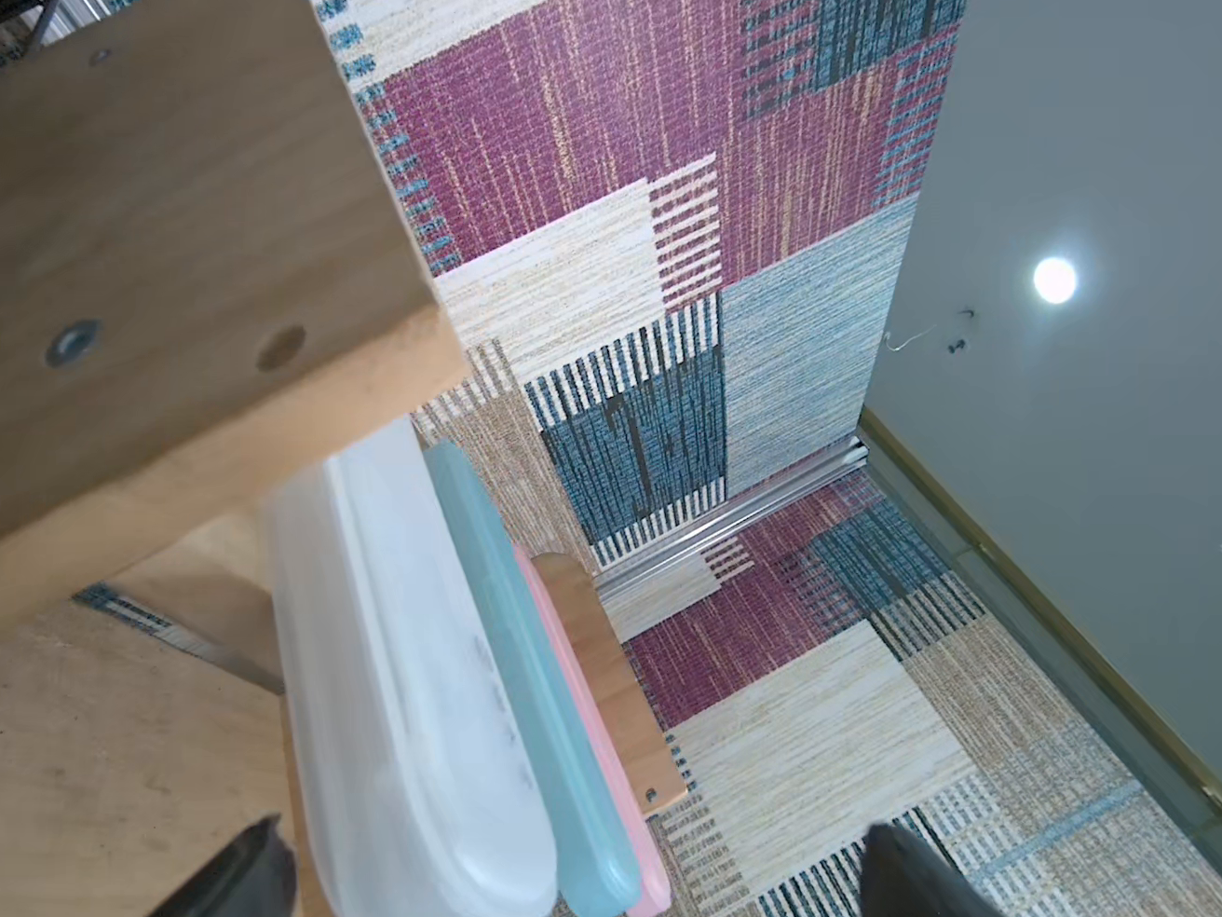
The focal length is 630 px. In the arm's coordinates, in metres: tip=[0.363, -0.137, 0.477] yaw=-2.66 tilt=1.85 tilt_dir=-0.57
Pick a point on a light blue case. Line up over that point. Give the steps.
Light blue case: pixel (596, 860)
Going straight down, the gripper lands: below the image
Error right in the image ≈ 0.045 m
Error up in the image ≈ 0.122 m
Image right, in the arm's axes = (cos(yaw), sin(yaw)) = (cos(-2.66), sin(-2.66)) = (-0.886, -0.463)
Image up, in the arm's axes = (-sin(yaw), cos(yaw)) = (0.463, -0.886)
Move = error right × image right + error up × image up = 0.045 × (-0.886, -0.463) + 0.122 × (0.463, -0.886) = (0.017, -0.129) m
Goal = tip + move = (0.363, -0.137) + (0.017, -0.129) = (0.380, -0.266) m
Length of the move = √(0.017² + (-0.129)²) = 0.130 m
Lined up before moving (within 0.02 m)? 0.130 ≥ 0.02, so no
